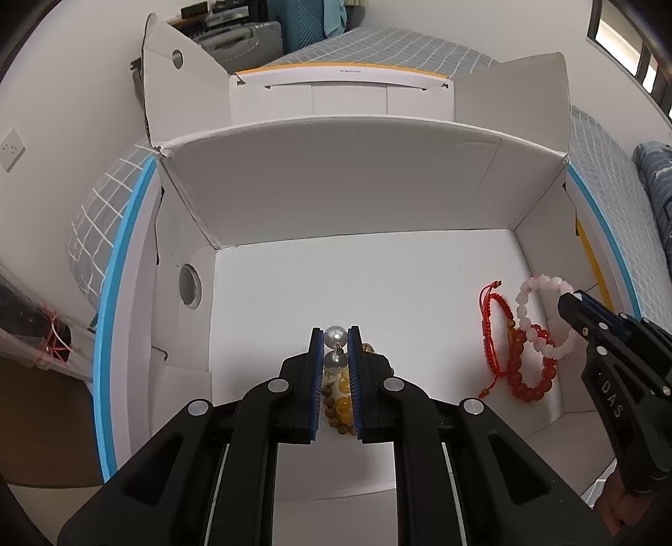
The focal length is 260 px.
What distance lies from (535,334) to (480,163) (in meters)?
0.156

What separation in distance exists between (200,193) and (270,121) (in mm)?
76

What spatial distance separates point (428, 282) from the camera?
0.716ft

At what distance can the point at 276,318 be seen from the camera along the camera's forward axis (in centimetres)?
20.1

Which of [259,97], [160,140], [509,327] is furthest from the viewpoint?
[259,97]

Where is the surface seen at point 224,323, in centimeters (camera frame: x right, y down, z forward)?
(-9.1, 3.9, 19.7)

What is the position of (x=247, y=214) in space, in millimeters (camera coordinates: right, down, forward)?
(-69, -48, 193)

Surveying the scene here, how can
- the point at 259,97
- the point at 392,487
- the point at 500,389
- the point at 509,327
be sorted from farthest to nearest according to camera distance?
the point at 259,97 > the point at 509,327 > the point at 500,389 > the point at 392,487

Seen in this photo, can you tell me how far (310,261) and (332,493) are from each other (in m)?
0.195

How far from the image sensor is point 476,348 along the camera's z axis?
19.1cm

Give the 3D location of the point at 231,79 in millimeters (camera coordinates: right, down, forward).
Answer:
(-148, -283, 269)

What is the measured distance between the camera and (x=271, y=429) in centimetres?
6.0

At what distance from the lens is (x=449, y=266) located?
8.89 inches

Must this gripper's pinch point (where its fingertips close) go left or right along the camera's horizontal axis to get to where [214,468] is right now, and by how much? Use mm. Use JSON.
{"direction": "left", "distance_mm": 34}

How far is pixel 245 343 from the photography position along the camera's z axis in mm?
191

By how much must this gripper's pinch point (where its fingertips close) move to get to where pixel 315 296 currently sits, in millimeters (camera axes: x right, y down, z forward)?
(-15, -18, 80)

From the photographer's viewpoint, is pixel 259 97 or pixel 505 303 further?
pixel 259 97

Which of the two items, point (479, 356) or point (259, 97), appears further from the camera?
point (259, 97)

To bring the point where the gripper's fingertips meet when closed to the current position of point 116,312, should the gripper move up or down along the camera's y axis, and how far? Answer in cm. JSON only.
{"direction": "up", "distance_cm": 1.8}

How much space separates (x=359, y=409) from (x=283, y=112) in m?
0.367

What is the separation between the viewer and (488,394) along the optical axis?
0.173 m

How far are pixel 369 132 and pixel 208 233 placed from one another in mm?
154

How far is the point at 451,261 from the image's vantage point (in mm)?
228

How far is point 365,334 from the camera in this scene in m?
0.197

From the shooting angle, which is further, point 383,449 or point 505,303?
point 505,303

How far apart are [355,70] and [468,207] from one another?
262 millimetres

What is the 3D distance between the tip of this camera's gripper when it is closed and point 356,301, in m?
0.082
